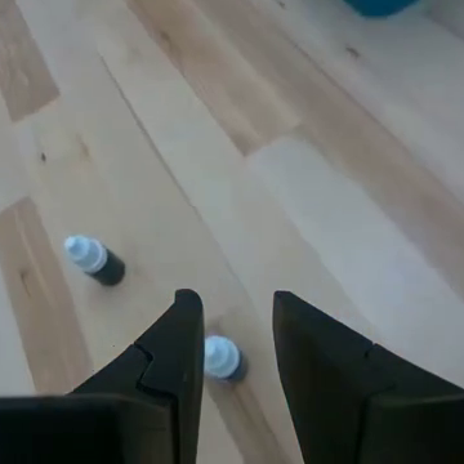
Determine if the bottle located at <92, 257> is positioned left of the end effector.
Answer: yes
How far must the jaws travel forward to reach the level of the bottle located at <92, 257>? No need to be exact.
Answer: Something like 4 inches.
